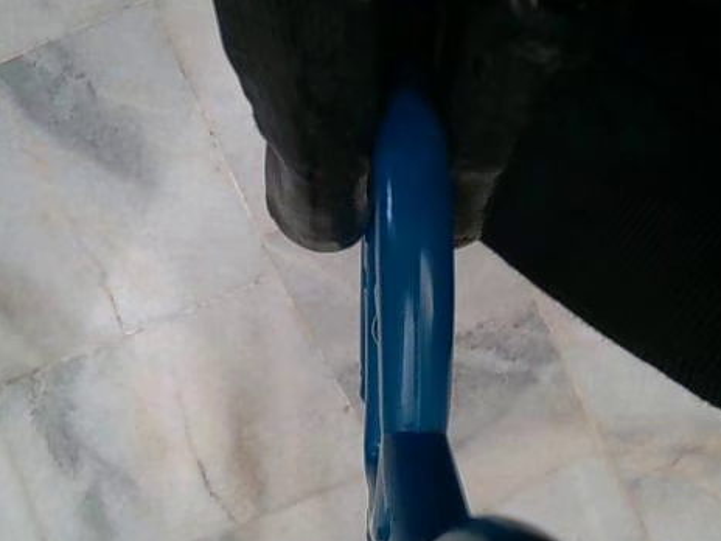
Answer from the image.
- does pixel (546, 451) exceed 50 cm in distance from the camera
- Yes
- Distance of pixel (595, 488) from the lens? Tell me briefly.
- Relative to the camera, pixel (595, 488) sits at a depth of 74 cm.
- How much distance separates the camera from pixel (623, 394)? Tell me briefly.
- Along the camera's viewing axis, pixel (623, 394) is 73 cm out.
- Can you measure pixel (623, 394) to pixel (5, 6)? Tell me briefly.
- The direct distance between pixel (623, 394) and pixel (5, 6) works out to 82 cm.
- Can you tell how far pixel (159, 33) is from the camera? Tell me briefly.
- In camera coordinates, pixel (159, 33) has a depth of 66 cm.
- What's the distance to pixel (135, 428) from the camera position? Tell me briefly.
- Seen from the camera, pixel (135, 428) lies at a depth of 71 cm.
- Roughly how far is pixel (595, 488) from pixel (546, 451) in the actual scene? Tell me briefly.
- Measured point to point, pixel (595, 488) and pixel (546, 451) are 8 cm apart.
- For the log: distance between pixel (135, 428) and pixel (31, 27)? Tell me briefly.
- The 3D distance between pixel (135, 428) and pixel (31, 27) comes to 45 cm.
